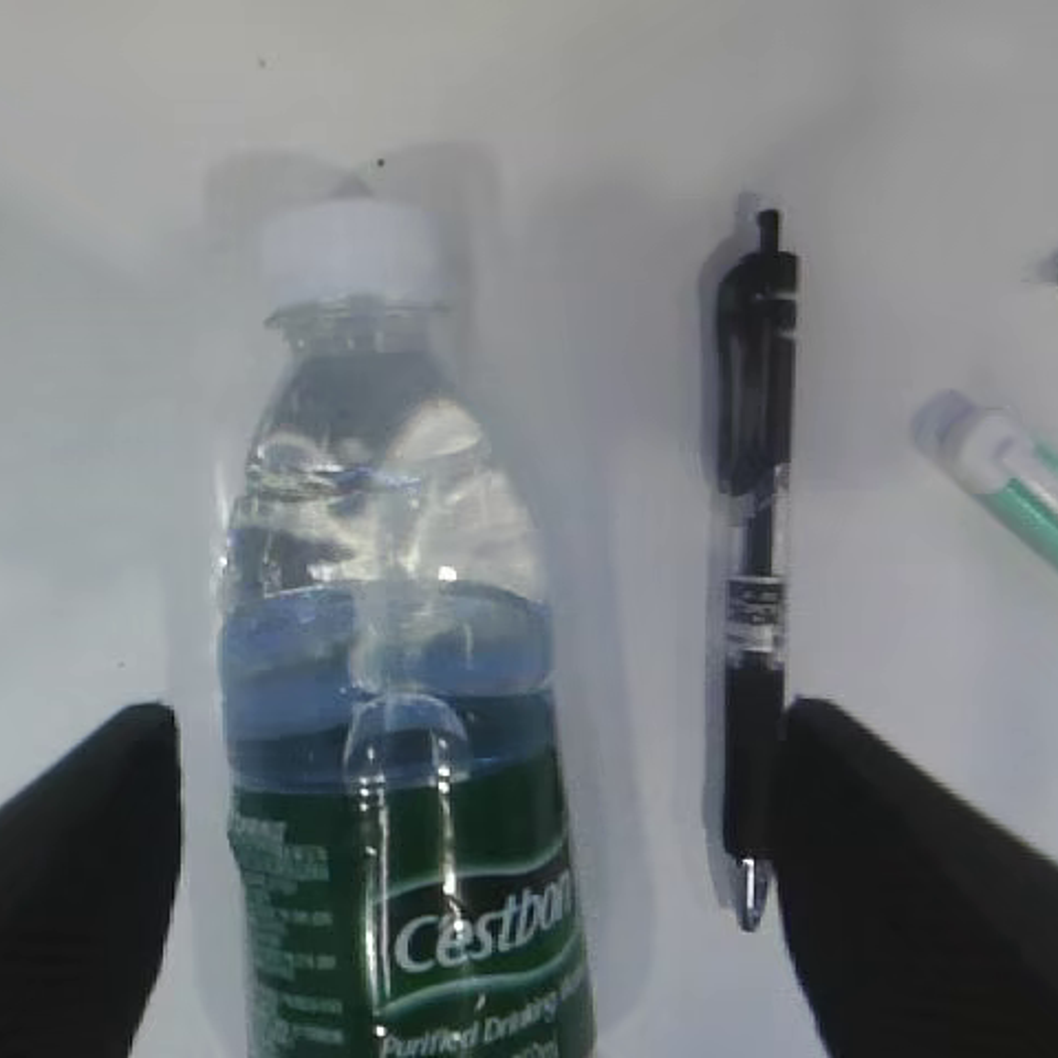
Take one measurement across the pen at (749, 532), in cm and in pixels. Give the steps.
Actual size ≈ 14.6 cm
Edges: (738, 919), (759, 214)
Apparent size = sqrt((759 - 738)^2 + (919 - 214)^2) = 705 px
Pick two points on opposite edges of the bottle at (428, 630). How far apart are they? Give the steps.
Actual size ≈ 5.7 cm
Edges: (219, 650), (548, 620)
Apparent size = sqrt((548 - 219)^2 + (650 - 620)^2) = 330 px
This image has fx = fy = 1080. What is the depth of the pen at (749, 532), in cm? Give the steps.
Distance = focal length * actual size / apparent size = 1080 * 14.6 / 705 = 22.4 cm
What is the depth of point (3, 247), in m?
0.217
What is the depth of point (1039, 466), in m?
0.223
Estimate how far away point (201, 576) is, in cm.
22.1
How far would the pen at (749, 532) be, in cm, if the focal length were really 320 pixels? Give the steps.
Distance = focal length * actual size / apparent size = 320 * 14.6 / 705 = 6.6 cm
